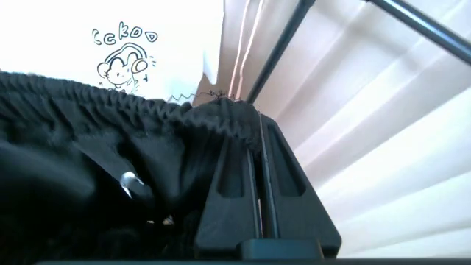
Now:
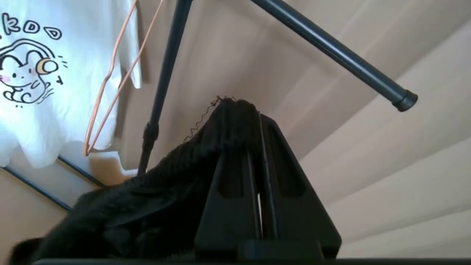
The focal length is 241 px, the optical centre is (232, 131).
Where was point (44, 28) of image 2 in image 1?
[145, 32]
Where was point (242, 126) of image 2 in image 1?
on the gripper
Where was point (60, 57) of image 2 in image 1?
[151, 57]
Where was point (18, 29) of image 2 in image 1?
[127, 34]
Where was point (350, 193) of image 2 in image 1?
[420, 186]
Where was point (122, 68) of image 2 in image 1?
[203, 66]
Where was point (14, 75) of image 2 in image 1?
[118, 74]
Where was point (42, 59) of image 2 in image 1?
[137, 59]
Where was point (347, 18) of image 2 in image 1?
[439, 13]
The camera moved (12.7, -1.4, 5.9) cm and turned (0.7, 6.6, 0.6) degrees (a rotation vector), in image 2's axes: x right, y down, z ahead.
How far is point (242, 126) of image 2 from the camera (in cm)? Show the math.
In image 1: it moves with the camera, so can't triangulate
Estimated depth ≈ 10.2 cm
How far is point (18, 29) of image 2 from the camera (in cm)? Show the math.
In image 1: (127, 34)
Lens distortion: small
With the camera's turn undone = (127, 34) rotated by (-0.7, -6.6, -0.6) degrees = (92, 33)
Shift in x = 92 - 18 = 74 px
Pixels from centre = 92 - 232 = -140 px
Depth = (focal length * move right - pixels from centre * move ahead) / shift = (241 * 12.7 - (-140) * 5.9) / 74 = (3060.7 - (-826)) / 74 = 3886.7 / 74 = 52.5 cm
